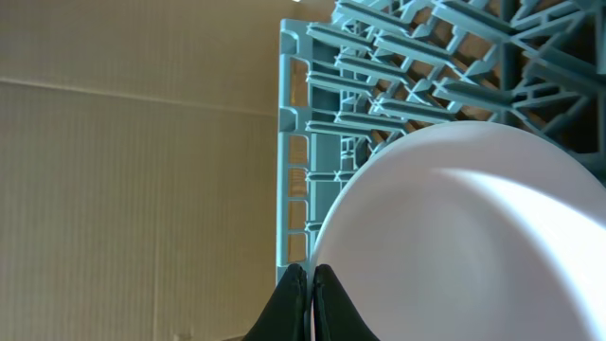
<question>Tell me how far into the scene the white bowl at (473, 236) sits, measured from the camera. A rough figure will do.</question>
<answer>About 13 centimetres.</answer>
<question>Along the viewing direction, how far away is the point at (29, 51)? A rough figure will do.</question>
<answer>About 37 centimetres.</answer>
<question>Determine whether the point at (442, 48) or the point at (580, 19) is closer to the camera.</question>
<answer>The point at (580, 19).</answer>
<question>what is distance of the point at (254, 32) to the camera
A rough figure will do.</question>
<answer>About 52 centimetres.</answer>
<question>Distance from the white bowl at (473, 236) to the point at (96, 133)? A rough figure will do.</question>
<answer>About 45 centimetres.</answer>
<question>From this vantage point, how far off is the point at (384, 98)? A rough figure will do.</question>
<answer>About 23 centimetres.</answer>
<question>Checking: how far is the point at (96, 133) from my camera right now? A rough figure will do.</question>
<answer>About 40 centimetres.</answer>
